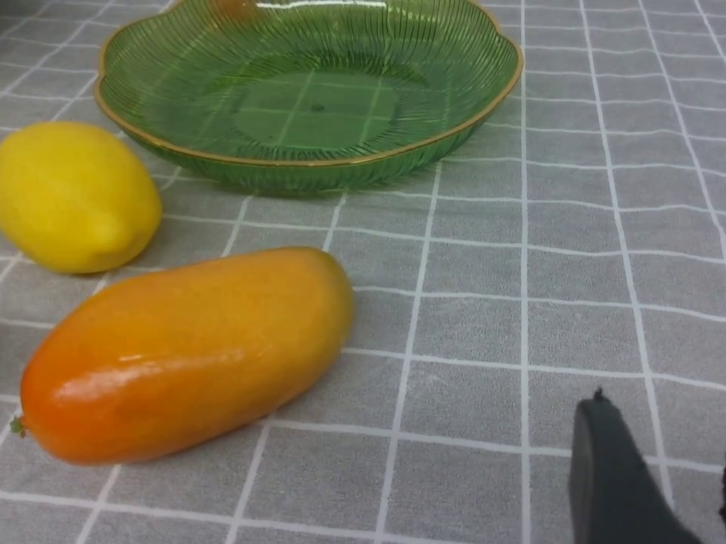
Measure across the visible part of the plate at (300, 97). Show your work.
True size ~ 21.6 cm
Edge pixels: (95, 97), (504, 97)
Size in the image = 504 - 95 = 409 px
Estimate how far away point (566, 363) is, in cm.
28.4
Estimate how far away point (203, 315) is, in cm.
22.5
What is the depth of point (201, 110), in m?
0.427
